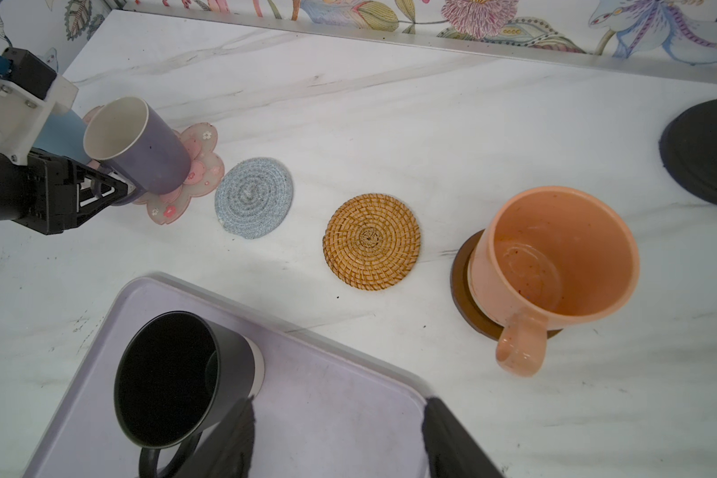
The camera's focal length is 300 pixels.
Input: Along the gripper's forward direction, how far do the fingertips have left to the black mug at 191,366 in millimeters? Write numbers in words.
Output: one hundred fifty-one millimetres
Input: Along the gripper's forward direction, how far do the fingertips have left to the dark brown coaster at 479,321 in millimeters? Write numbers in words.
Output: one hundred sixty-two millimetres
Input: Along the gripper's forward direction, how far do the fingertips have left to the peach mug at 554,262 in millimeters? Write numbers in words.
Output: one hundred seventy-eight millimetres
